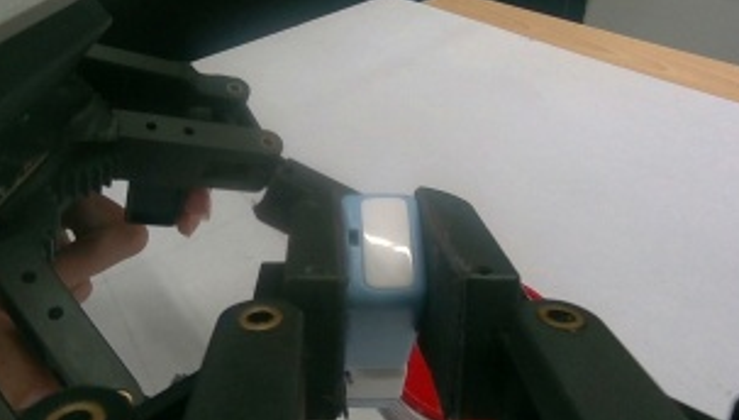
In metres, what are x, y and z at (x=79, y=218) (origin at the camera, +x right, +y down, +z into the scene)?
(-0.097, 0.003, 0.169)

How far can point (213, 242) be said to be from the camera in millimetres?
295

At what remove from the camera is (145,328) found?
0.250m

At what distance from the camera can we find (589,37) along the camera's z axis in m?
0.508

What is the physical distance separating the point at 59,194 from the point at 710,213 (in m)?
0.297

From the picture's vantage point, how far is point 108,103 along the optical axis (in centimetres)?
14.8

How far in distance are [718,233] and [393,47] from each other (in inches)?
11.76

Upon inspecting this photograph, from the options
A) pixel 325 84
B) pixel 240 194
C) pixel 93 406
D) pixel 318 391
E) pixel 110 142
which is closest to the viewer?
pixel 93 406

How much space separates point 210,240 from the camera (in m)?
0.296

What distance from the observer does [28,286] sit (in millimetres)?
108

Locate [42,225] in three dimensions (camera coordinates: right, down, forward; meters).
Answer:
(-0.076, 0.004, 0.118)

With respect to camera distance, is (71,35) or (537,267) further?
(537,267)

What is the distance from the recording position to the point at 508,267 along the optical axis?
7.7cm

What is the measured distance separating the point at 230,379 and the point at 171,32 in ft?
1.991

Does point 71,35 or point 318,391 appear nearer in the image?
point 318,391

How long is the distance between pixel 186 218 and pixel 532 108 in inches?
11.19

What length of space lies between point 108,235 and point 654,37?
1.773m

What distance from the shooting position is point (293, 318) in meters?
0.067

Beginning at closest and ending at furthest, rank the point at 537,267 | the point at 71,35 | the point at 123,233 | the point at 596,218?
the point at 71,35 → the point at 123,233 → the point at 537,267 → the point at 596,218

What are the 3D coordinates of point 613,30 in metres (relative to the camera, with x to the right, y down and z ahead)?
(0.748, -0.554, 1.680)

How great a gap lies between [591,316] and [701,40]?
5.779 feet

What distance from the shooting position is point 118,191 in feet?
1.116

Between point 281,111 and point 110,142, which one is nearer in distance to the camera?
point 110,142
